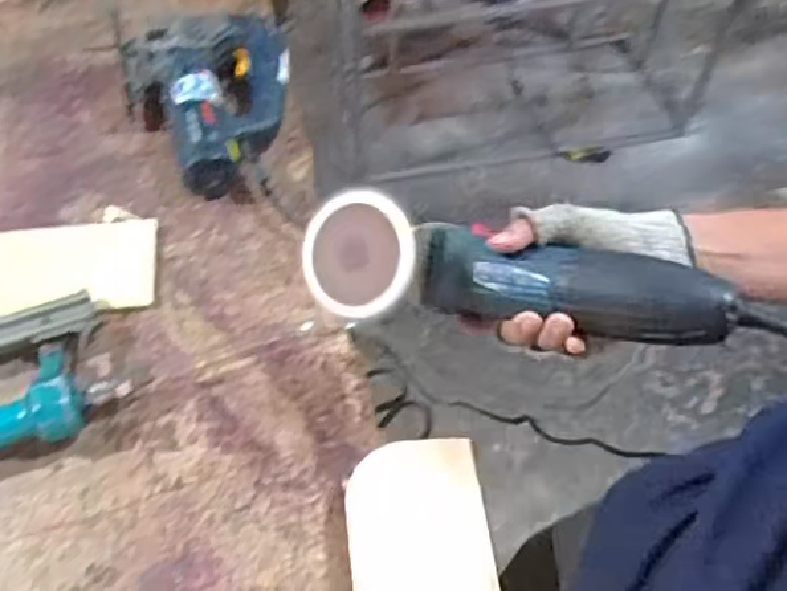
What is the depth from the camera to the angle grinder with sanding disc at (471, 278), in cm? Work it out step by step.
Edges: (301, 258), (734, 290)
True size across the view ≈ 29.6 cm
Size in the image = √((734 - 301)² + (290 - 258)²) = 434 px
Focal length ≈ 770 px
Distance from the camera = focal length · true size / size in the image = 770 · 29.6 / 434 = 52.5 cm
